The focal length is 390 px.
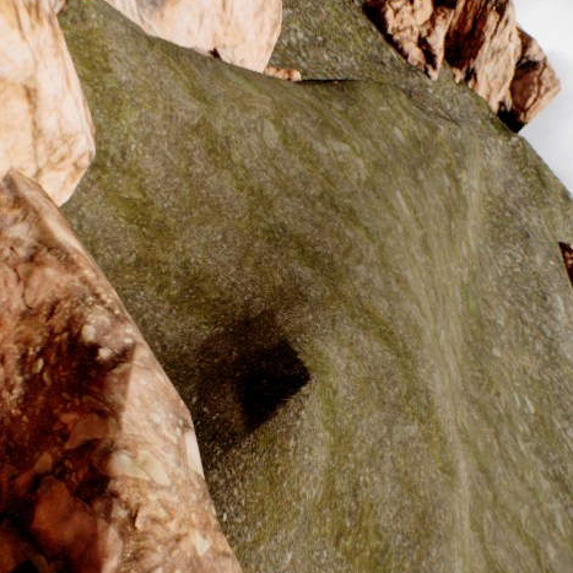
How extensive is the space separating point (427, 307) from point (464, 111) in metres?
47.9

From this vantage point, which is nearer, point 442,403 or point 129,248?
point 129,248

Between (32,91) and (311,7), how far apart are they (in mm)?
45982

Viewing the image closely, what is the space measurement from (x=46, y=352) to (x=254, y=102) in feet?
36.1

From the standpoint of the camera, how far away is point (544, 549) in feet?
48.6

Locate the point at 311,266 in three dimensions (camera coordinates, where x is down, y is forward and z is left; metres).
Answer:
(-0.47, 10.63, -0.63)

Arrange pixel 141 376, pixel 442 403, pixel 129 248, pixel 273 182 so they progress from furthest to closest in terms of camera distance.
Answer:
pixel 273 182 > pixel 442 403 > pixel 129 248 > pixel 141 376

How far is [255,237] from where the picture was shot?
10.6 metres

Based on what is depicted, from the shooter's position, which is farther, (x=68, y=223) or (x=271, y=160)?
(x=271, y=160)

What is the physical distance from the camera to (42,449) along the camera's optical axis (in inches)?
187

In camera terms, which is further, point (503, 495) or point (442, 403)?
point (503, 495)

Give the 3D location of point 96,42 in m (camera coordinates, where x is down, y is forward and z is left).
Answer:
(-5.68, 9.74, 4.51)

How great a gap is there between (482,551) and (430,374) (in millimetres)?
6386

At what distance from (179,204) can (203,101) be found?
402 centimetres

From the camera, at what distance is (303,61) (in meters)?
35.8

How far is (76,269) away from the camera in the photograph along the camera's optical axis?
6048 millimetres

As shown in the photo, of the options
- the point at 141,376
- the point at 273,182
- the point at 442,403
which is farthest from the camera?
the point at 273,182

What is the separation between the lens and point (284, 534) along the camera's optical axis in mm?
6086

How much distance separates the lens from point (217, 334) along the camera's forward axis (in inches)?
313

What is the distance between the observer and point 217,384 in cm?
694

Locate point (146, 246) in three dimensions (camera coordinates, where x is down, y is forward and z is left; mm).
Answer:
(-840, 8585, 3066)

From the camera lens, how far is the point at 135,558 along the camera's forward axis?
153 inches

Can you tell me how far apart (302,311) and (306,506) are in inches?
165
